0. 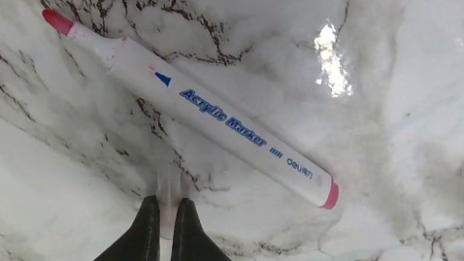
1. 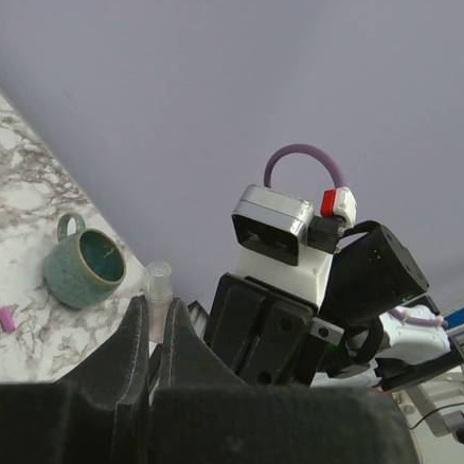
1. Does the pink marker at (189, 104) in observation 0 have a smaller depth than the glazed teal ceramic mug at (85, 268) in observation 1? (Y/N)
Y.
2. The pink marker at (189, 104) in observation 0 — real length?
4.4 in.
